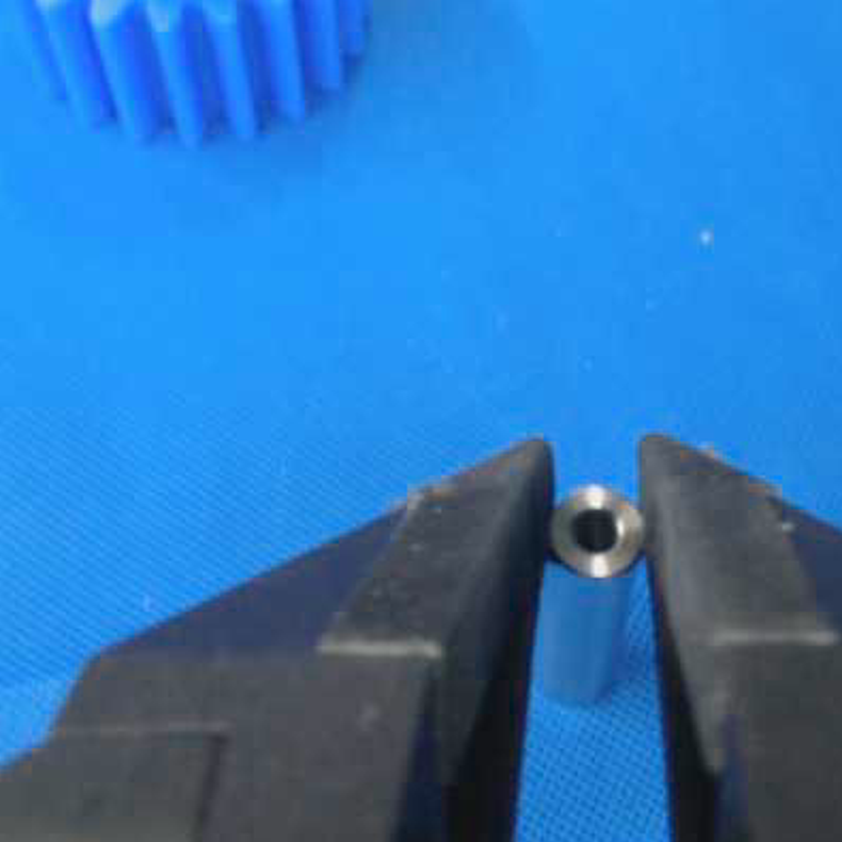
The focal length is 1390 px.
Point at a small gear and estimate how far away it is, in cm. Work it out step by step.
Location: (188, 13)
Endpoints: (24, 20), (365, 20)
Apparent span = 365 − 24 = 341 px
Real span ≈ 5.6 cm
Depth = focal length × real span / apparent span = 1390 × 5.6 / 341 = 22.8 cm
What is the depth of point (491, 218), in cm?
24.0
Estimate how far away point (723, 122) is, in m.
0.256
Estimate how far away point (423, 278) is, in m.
0.233
